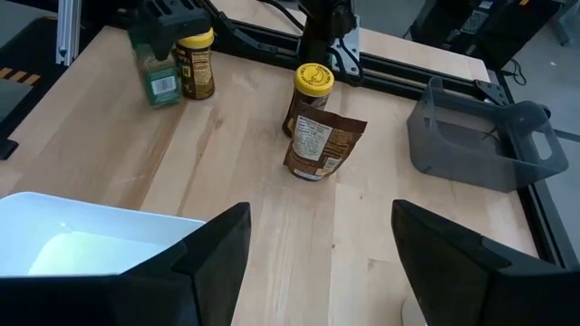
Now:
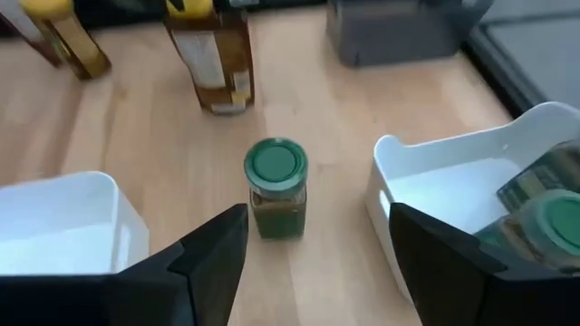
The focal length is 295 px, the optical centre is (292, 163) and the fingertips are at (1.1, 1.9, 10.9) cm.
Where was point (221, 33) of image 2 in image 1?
[339, 130]
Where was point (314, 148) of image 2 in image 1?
[369, 240]
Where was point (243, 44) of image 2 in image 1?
[350, 142]
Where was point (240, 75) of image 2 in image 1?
[333, 159]
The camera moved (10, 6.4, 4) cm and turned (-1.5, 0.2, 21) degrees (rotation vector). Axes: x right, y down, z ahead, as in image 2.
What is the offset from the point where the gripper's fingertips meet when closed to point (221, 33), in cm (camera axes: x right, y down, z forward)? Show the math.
Match in image 1: (339, 130)
Lens distortion: small
Corrected for the turn = (339, 130) rotated by (1.5, -0.2, -21) degrees = (322, 108)
Shift in x = 322 - 221 = 101 px
Pixels from centre = 322 - 292 = 30 px
Depth = (focal length * move right - pixels from centre * move ahead) / shift = (295 * 10 - 30 * 4) / 101 = (2950 - 120) / 101 = 2830 / 101 = 28.0 cm
Right of the camera: about -6.8 cm
Down from the camera: about -12.5 cm
Offset = (right, down, depth) - fingertips = (-6.8, -12.5, 28.0) - (1.1, 1.9, 10.9) = (-7.9, -14.4, 17.1) cm
Between the fingers? no
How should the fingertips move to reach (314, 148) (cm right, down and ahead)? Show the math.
Match in image 1: (369, 240)
Lens distortion: small
Corrected for the turn = (369, 240) rotated by (1.5, -0.2, -21) degrees = (388, 200)
Shift in x = 388 - 314 = 74 px
Pixels from centre = 388 - 292 = 96 px
Depth = (focal length * move right - pixels from centre * move ahead) / shift = (295 * 10 - 96 * 4) / 74 = (2950 - 384) / 74 = 2566 / 74 = 34.7 cm
Right of the camera = (x - centre x) * depth / focal length = (314 - 292) * 34.7 / 295 = 2.6 cm
Down from the camera = (y - centre y) * depth / focal length = (148 - 163) * 34.7 / 295 = -1.8 cm
Offset = (right, down, depth) - fingertips = (2.6, -1.8, 34.7) - (1.1, 1.9, 10.9) = (1.5, -3.7, 23.8) cm
Between the fingers? no
